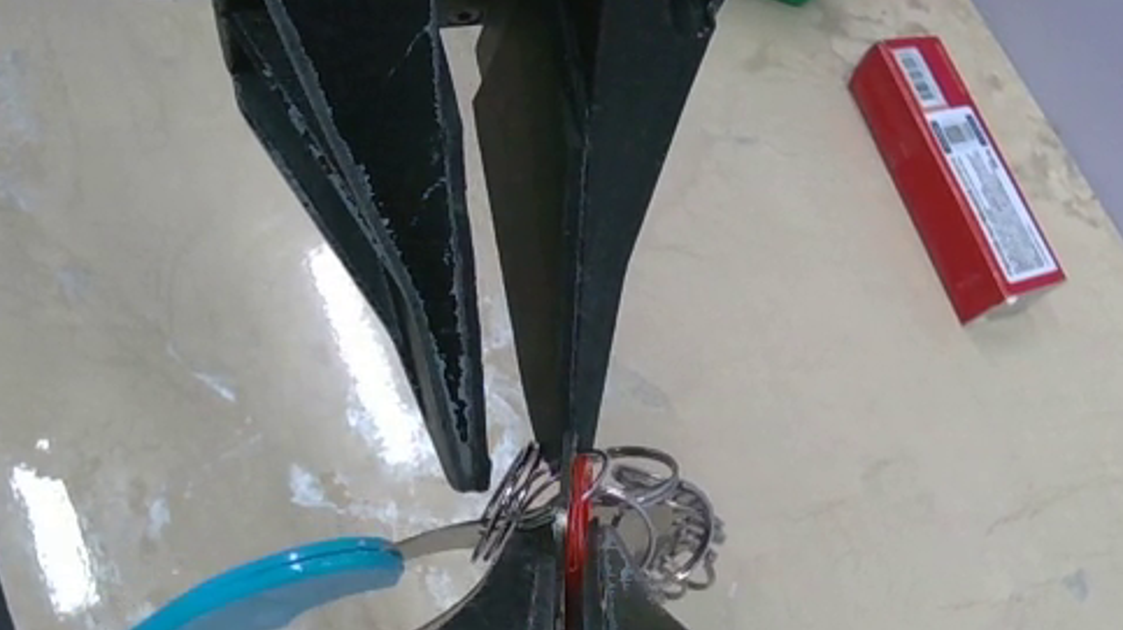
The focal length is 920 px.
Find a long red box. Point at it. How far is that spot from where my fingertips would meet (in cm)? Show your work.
Where the fingertips would meet: at (570, 540), depth: about 14.9 cm
Long red box: at (991, 254), depth: about 54.1 cm
Forward = object depth - fingertip depth = 54.1 - 14.9 = 39.2 cm
Right of the fingertips: about 24.7 cm
Down from the fingertips: about -12.2 cm
Total distance = sqrt(forward^2 + right^2 + down^2) = sqrt(39.2^2 + 24.7^2 + (-12.2)^2) = 47.9 cm
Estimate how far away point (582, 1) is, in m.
0.107
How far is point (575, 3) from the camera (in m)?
0.109
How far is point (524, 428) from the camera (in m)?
0.488
